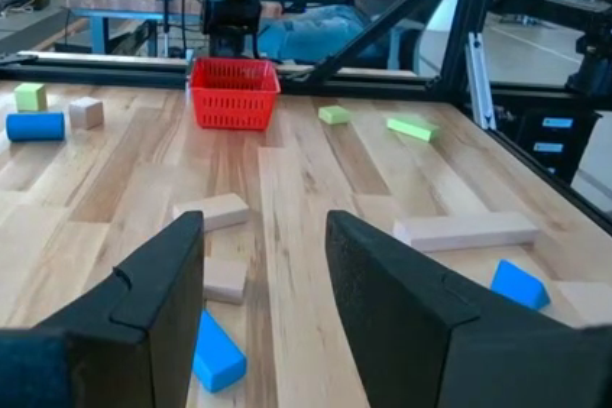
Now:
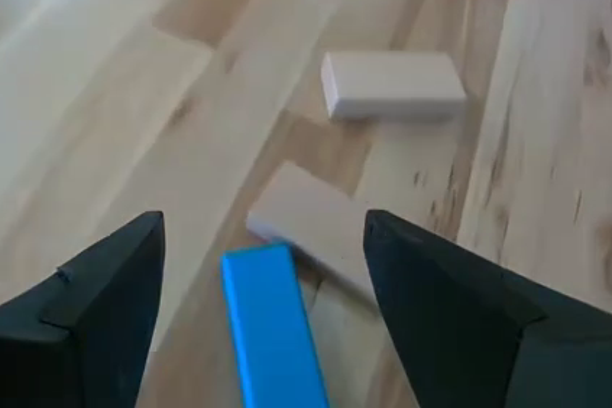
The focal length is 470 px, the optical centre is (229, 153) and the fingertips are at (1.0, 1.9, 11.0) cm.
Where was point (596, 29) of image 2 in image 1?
[304, 171]
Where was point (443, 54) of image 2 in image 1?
[233, 193]
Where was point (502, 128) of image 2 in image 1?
[273, 220]
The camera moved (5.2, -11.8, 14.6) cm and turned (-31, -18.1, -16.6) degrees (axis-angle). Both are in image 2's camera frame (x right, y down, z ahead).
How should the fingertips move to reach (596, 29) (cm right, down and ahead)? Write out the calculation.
Same point in image 1: (304, 171)
Lens distortion: small
With the camera's turn undone = (304, 171) rotated by (31, 18.1, 16.6) degrees = (527, -64)
Disparity in y = -64 − 29 = -93 px
Pixels from centre = -64 − 153 = -217 px
Depth = (focal length × move down − pixels from centre × move ahead) ÷ disparity = (470 × (-11.8) − (-217) × 14.6) ÷ (-93) = (-5546 − (-3168.2)) ÷ (-93) = -2377.8 ÷ (-93) = 25.6 cm
Right of the camera ≈ 20.3 cm
Down from the camera ≈ -6.8 cm
Offset = (right, down, depth) − fingertips = (20.3, -6.8, 25.6) − (1.0, 1.9, 11.0) = (19.3, -8.7, 14.6) cm
Between the fingers? no
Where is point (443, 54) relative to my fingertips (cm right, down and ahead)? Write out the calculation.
Same point in image 1: (233, 193)
Lens distortion: small
With the camera's turn undone = (233, 193) rotated by (31, 18.1, 16.6) degrees = (426, -57)
Disparity in y = -57 − 54 = -111 px
Pixels from centre = -57 − 153 = -210 px
Depth = (focal length × move down − pixels from centre × move ahead) ÷ disparity = (470 × (-11.8) − (-210) × 14.6) ÷ (-111) = (-5546 − (-3066)) ÷ (-111) = -2480 ÷ (-111) = 22.3 cm
Right of the camera = (x − centre x) × depth ÷ focal length = (443 − 229) × 22.3 ÷ 470 = 10.2 cm
Down from the camera = (y − centre y) × depth ÷ focal length = (54 − 153) × 22.3 ÷ 470 = -4.7 cm
Offset = (right, down, depth) − fingertips = (10.2, -4.7, 22.3) − (1.0, 1.9, 11.0) = (9.2, -6.6, 11.3) cm
Between the fingers? no
